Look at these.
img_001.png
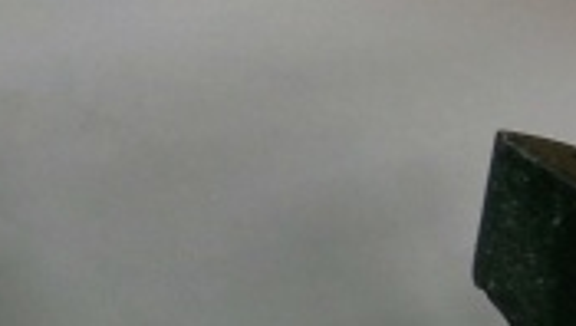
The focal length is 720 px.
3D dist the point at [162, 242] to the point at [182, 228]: 0.4 cm
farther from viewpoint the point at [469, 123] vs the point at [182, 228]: the point at [469, 123]
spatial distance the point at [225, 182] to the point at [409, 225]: 3.1 cm
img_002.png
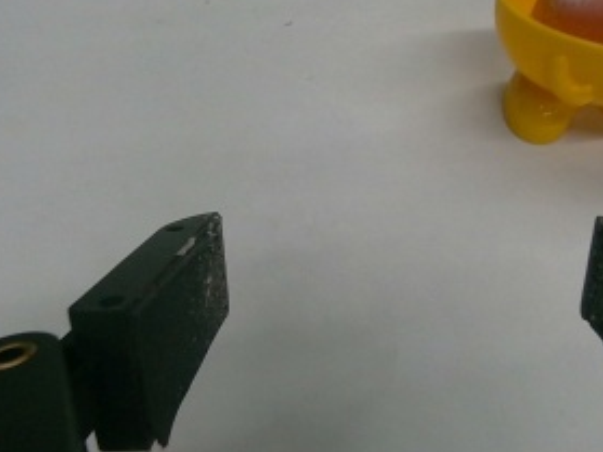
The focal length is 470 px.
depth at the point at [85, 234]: 17.8 cm
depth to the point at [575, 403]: 14.4 cm
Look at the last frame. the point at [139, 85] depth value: 21.6 cm
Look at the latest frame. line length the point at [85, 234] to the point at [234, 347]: 6.9 cm
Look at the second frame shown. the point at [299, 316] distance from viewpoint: 16.1 cm
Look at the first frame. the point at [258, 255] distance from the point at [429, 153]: 3.7 cm
